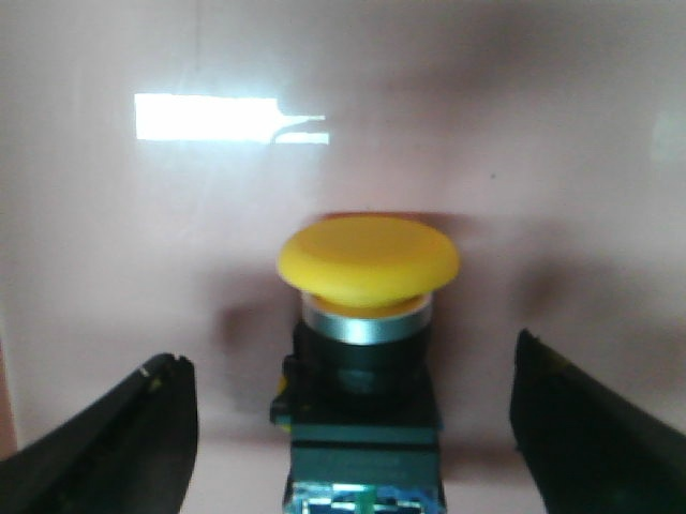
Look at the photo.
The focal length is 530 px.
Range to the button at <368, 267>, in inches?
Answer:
4.0 in
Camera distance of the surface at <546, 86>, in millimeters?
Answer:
125 mm
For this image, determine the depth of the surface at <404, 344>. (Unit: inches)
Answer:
4.3 in
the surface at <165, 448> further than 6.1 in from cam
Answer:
no
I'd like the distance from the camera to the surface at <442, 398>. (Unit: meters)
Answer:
0.147 m
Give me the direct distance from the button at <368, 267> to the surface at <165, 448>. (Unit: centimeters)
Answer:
5.1 cm
